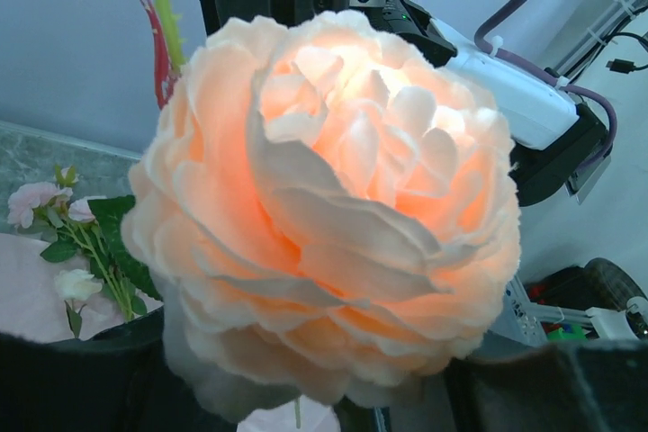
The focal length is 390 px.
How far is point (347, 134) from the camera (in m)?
0.07
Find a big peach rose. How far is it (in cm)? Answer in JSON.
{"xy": [321, 224], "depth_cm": 6.4}
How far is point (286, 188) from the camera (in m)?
0.06
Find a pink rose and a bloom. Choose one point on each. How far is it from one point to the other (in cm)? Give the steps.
Pink rose: at (80, 215), depth ≈ 50.8 cm
Bloom: at (75, 283), depth ≈ 46.3 cm
Offset in the image plane ≈ 8.6 cm
Depth offset = 50.8 − 46.3 = 4.5 cm
Distance = √(offset in the image plane² + depth offset²) = √(8.6² + 4.5²) = 9.7 cm
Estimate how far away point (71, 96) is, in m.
0.62
